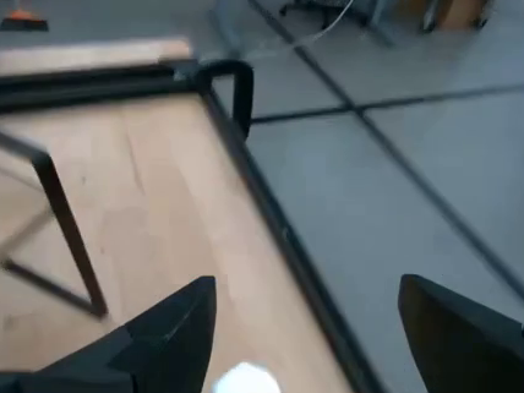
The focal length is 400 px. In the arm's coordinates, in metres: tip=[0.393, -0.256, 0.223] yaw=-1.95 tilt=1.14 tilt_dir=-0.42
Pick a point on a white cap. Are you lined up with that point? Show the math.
White cap: at (246, 391)
Spot straight below the gripper: below the image
Offset right in the image: about -0.009 m
Offset up in the image: about 0.029 m
Image right, in the arm's axes = (cos(yaw), sin(yaw)) = (cos(-1.95), sin(-1.95)) = (-0.370, -0.929)
Image up, in the arm's axes = (-sin(yaw), cos(yaw)) = (0.929, -0.370)
Move = offset right * image right + offset up * image up = -0.009 * (-0.370, -0.929) + 0.029 * (0.929, -0.370) = (0.030, -0.002) m
Target = tip + move = (0.393, -0.256) + (0.030, -0.002) = (0.423, -0.258) m
Length of the move = sqrt(0.030^2 + (-0.002)^2) = 0.030 m
Lined up (within 0.02 m)? 0.030 >= 0.02, so no
